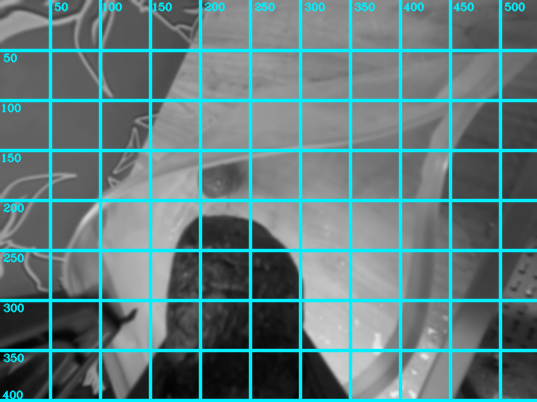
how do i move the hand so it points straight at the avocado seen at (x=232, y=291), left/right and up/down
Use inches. The move is 0.0 inches to the left and 1.5 inches up.
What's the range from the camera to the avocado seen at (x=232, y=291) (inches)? About 2.5 inches.
